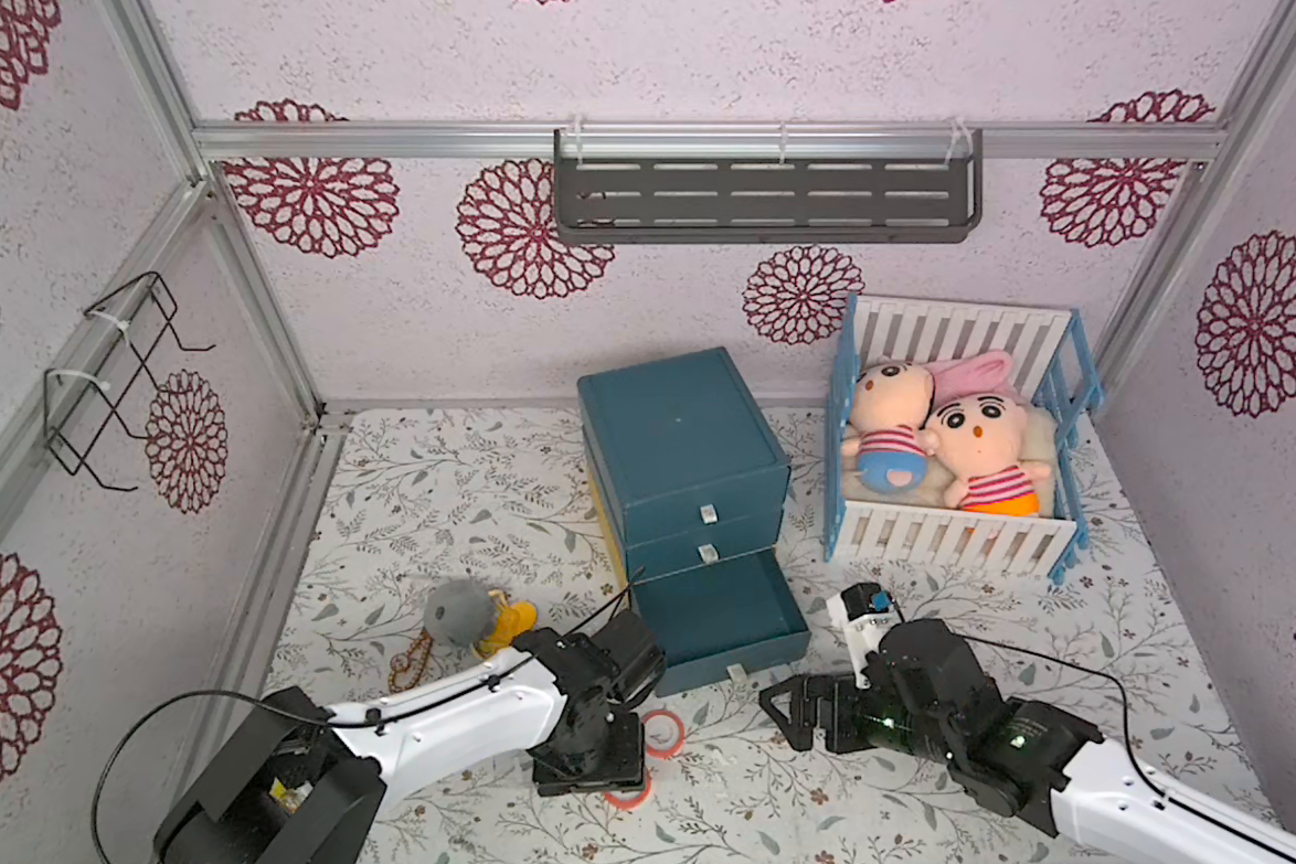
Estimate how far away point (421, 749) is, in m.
0.500
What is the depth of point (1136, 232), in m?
1.082
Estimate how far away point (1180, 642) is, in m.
0.993
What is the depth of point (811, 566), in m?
1.065
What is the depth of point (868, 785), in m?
0.882
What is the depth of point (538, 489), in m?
1.140
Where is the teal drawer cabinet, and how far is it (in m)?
(692, 471), 0.869 m
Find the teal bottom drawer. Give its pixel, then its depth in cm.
(741, 598), 102.2 cm
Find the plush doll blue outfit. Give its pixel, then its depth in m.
(892, 403), 1.047 m
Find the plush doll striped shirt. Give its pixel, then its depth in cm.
(977, 438), 100.7 cm
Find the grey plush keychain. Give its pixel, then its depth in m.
(458, 614), 0.929 m
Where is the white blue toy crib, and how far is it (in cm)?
(1051, 356), 110.3 cm
